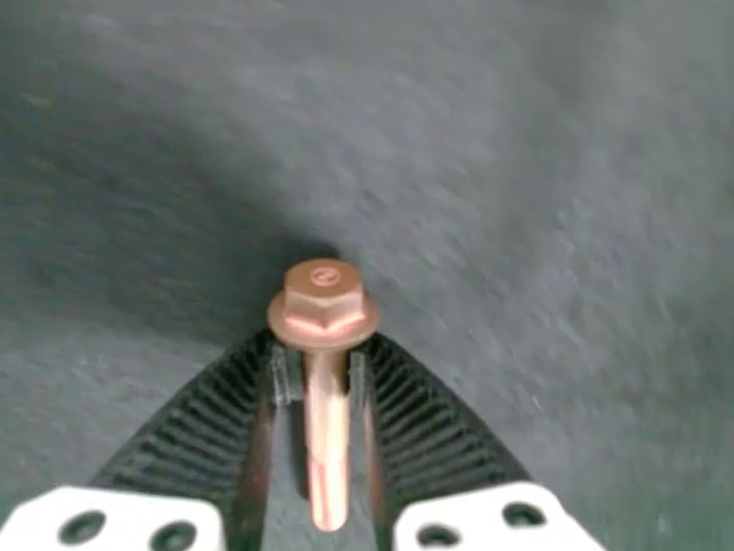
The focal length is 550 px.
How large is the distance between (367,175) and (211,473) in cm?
6.2

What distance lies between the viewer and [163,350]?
0.133 metres

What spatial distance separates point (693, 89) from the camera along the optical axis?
0.103m

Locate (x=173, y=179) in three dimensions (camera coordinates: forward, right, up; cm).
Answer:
(11.2, -3.9, 1.9)

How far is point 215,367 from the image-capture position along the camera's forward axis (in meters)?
0.107

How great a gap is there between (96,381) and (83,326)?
0.052ft

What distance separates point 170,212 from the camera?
11.6 cm

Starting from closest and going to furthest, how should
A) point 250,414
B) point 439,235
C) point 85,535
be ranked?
point 85,535
point 250,414
point 439,235

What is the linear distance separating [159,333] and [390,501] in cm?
7.4

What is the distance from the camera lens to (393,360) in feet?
0.373

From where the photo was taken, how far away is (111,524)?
7.2cm

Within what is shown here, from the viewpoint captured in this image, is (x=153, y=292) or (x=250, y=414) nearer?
(x=250, y=414)

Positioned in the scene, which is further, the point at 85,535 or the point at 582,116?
the point at 582,116

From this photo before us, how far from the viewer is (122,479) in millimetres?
83

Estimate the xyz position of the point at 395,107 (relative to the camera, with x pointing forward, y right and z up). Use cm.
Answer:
(10.6, 0.6, 3.2)

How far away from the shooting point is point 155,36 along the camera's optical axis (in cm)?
9.9

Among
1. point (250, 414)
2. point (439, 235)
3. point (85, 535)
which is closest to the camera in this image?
point (85, 535)

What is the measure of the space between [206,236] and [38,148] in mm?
35

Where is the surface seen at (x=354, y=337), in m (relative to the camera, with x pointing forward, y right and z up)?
(0.113, -0.003, -0.013)

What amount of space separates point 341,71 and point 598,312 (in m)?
0.079

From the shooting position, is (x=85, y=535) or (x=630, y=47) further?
(x=630, y=47)

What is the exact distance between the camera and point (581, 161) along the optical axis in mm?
110
